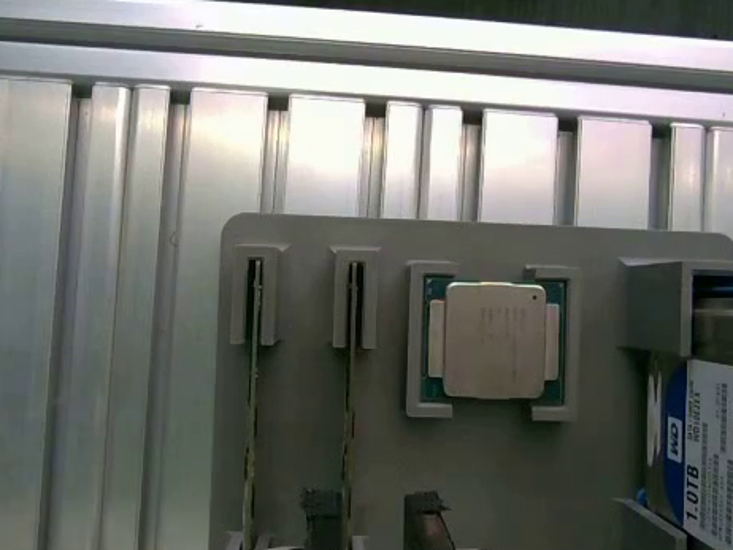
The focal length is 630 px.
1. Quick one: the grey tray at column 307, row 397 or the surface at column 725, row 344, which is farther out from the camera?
Probably the grey tray at column 307, row 397.
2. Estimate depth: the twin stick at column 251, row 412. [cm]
The twin stick at column 251, row 412 sits about 22.6 cm away.
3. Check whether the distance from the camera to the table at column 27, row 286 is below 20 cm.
nope
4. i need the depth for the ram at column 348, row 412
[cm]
I'd say 23.2 cm.
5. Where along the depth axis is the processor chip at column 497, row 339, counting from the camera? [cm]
23.3 cm, roughly.
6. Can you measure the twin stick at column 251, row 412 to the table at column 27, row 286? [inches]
My estimate is 4.2 in.
